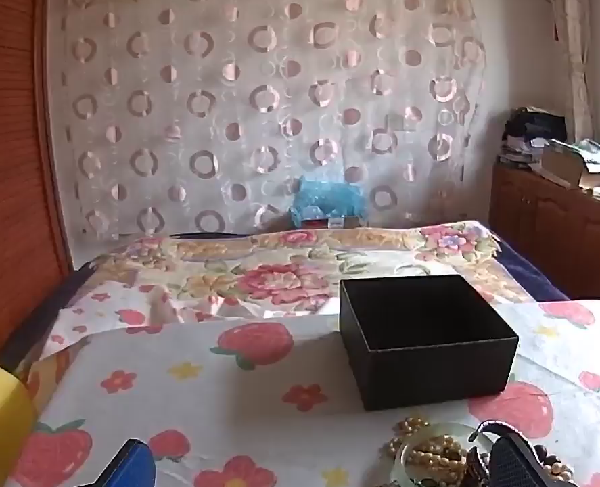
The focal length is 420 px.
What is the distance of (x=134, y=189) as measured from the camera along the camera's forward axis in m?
2.097

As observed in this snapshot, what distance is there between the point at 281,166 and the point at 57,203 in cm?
120.5

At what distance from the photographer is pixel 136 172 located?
2075mm

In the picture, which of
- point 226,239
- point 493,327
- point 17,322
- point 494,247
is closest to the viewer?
point 493,327

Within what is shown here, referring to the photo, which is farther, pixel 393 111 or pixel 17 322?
pixel 393 111

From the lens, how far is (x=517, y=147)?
6.703ft

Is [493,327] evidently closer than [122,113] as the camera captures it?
Yes

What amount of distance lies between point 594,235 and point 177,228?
6.637ft

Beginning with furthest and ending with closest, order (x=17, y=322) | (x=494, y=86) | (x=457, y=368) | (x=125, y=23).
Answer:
1. (x=494, y=86)
2. (x=125, y=23)
3. (x=17, y=322)
4. (x=457, y=368)

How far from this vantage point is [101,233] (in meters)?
2.147

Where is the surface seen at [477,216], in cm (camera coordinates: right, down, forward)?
(103.4, -19.1, 229.2)

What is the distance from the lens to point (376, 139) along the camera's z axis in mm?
2145

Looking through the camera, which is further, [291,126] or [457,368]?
[291,126]

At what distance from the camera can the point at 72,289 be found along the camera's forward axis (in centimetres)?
108.2

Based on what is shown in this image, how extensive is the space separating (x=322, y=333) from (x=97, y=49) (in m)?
2.128

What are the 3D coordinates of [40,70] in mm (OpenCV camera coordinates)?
(-798, -582, 1038)

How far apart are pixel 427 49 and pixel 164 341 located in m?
2.106

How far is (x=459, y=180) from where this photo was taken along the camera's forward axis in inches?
86.99

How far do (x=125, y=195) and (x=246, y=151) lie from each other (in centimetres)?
68.6

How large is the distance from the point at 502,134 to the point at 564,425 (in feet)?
7.443

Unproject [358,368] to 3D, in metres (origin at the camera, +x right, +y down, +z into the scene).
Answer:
(0.047, 0.099, 0.320)

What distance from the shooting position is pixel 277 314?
1006 mm

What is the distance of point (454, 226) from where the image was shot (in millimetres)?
1525
